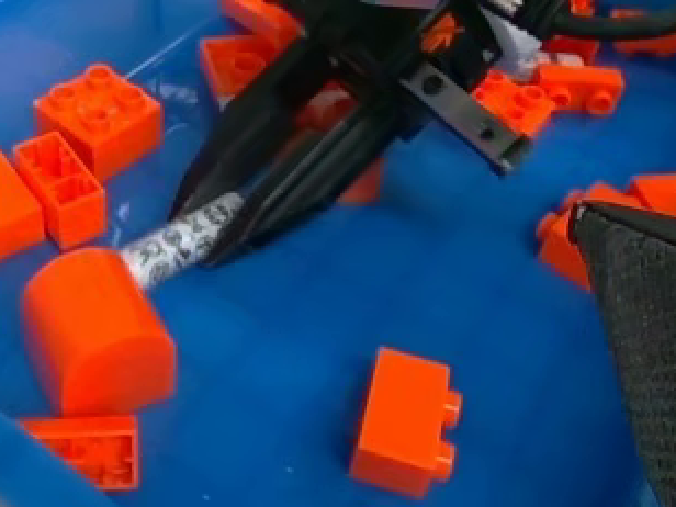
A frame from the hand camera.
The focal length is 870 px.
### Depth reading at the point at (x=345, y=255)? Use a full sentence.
From the lens, the point at (x=345, y=255) is about 27.0 cm away.

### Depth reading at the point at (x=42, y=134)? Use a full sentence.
From the lens, the point at (x=42, y=134) is about 27.4 cm away.

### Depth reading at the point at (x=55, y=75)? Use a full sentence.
From the lens, the point at (x=55, y=75) is about 27.2 cm away.

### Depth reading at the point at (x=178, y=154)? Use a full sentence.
From the lens, the point at (x=178, y=154) is about 28.9 cm away.

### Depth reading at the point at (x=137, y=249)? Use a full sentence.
From the lens, the point at (x=137, y=249) is about 24.4 cm away.

